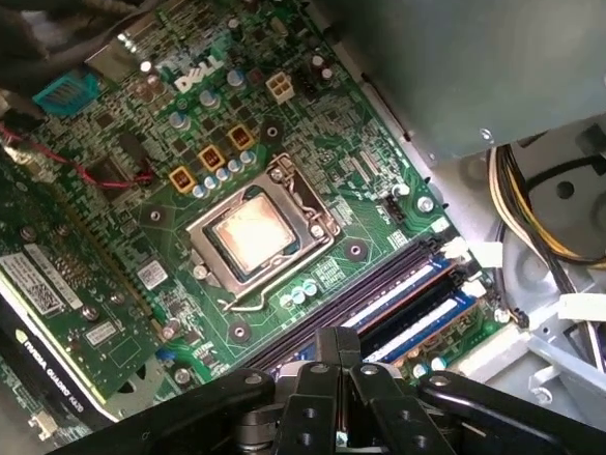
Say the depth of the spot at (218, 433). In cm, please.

10.1

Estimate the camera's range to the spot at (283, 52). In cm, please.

21.0

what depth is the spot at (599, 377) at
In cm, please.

16.8

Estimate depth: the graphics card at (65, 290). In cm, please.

16.4

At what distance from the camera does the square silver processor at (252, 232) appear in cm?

20.9

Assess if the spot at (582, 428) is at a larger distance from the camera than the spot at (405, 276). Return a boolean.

False

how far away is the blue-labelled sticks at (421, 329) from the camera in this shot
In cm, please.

19.0

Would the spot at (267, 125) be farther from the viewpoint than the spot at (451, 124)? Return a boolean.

True

